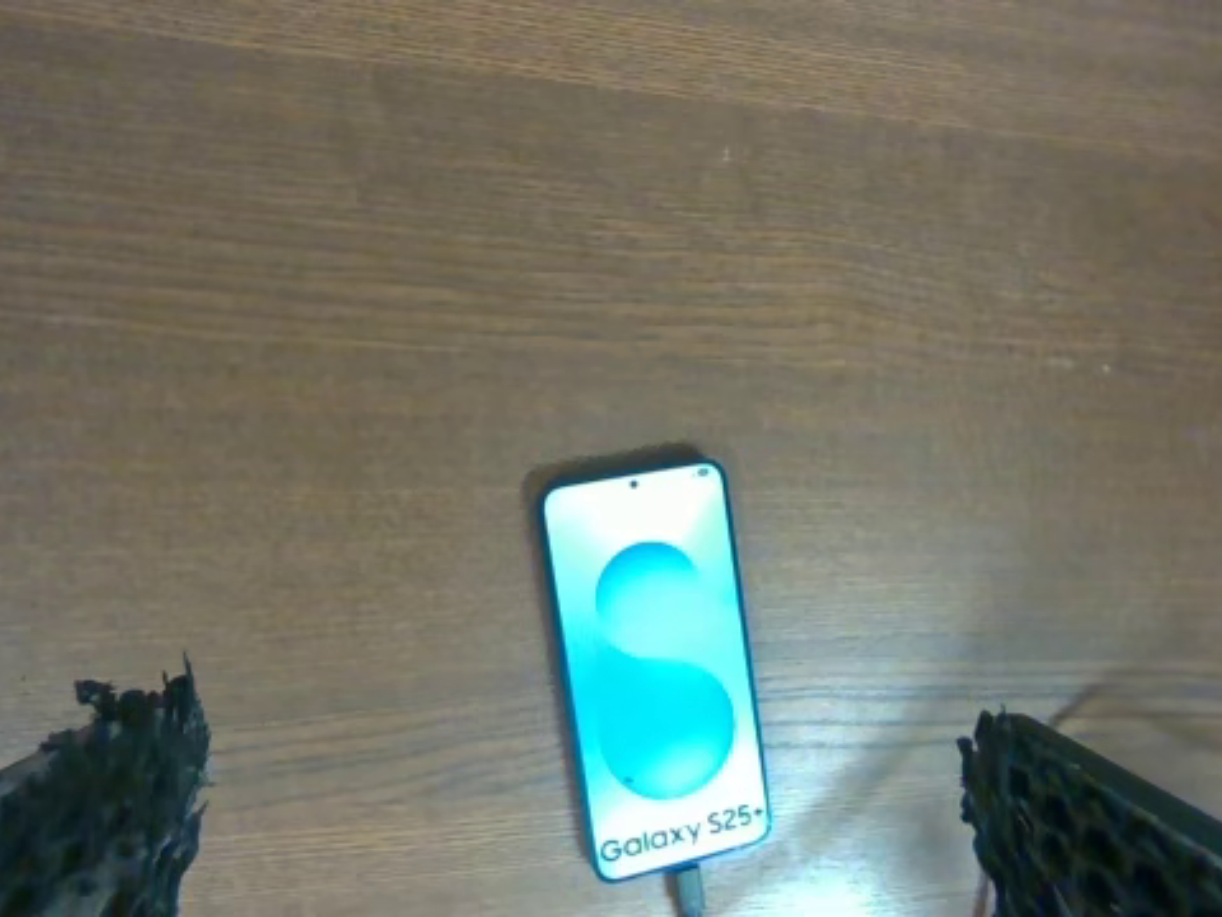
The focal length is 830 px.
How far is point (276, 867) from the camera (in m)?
0.297
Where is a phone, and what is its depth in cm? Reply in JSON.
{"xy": [637, 526], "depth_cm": 31.9}
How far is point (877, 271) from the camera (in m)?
0.355
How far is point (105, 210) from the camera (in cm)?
28.2
